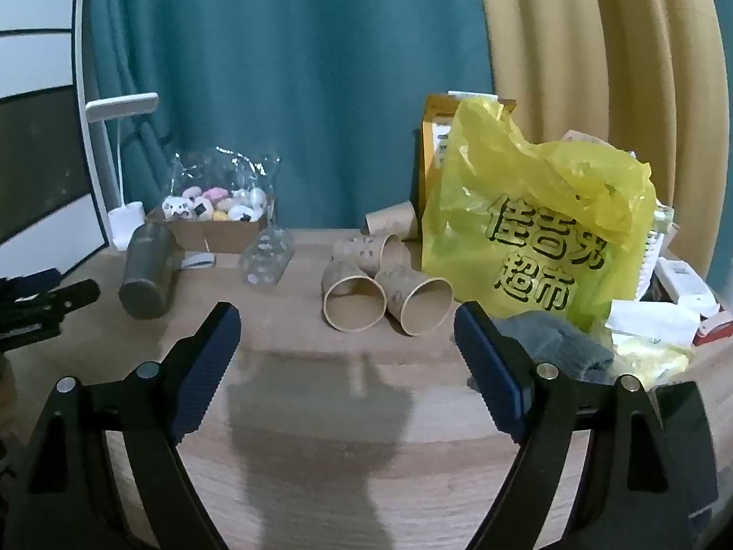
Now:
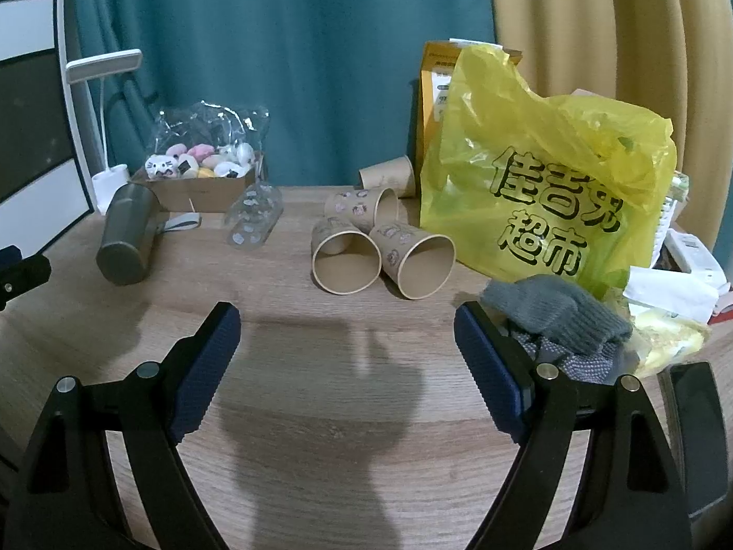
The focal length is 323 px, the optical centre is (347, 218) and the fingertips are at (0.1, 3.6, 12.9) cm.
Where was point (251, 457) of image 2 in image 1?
[269, 473]
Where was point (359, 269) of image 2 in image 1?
[365, 309]
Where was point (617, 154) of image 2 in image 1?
[600, 198]
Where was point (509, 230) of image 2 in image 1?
[502, 271]
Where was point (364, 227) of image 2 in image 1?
[370, 271]
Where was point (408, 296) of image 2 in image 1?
[410, 333]
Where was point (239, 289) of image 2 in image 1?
[254, 324]
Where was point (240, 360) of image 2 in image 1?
[256, 387]
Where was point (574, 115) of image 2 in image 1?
[561, 165]
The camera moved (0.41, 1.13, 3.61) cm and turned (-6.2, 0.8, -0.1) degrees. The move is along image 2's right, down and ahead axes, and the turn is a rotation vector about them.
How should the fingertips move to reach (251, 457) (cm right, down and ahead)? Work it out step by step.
In image 1: (269, 473)
Lens distortion: too large to triangulate
Depth by eye ~ 17.8 cm
Right of the camera ~ -6.9 cm
Down from the camera ~ 17.1 cm
Offset = (right, down, depth) - fingertips = (-6.9, 17.1, 17.8) - (0.1, 3.6, 12.9) = (-7.0, 13.5, 4.9) cm
Between the fingers? no
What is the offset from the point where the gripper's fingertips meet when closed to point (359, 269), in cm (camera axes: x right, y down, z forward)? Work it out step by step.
In image 1: (365, 309)
Lens distortion: small
With the camera's turn undone = (365, 309) rotated by (6.2, -0.8, 0.1) degrees = (360, 272)
Parallax in y = 272 - 269 = 3 px, too small to triangulate
Depth by eye ~ 35.5 cm
Right of the camera = (x - centre x) * depth / focal length = (359 - 347) * 35.5 / 323 = 1.3 cm
Down from the camera = (y - centre y) * depth / focal length = (269 - 218) * 35.5 / 323 = 5.6 cm
Offset = (right, down, depth) - fingertips = (1.3, 5.6, 35.5) - (0.1, 3.6, 12.9) = (1.2, 2.0, 22.6) cm
Between the fingers? no
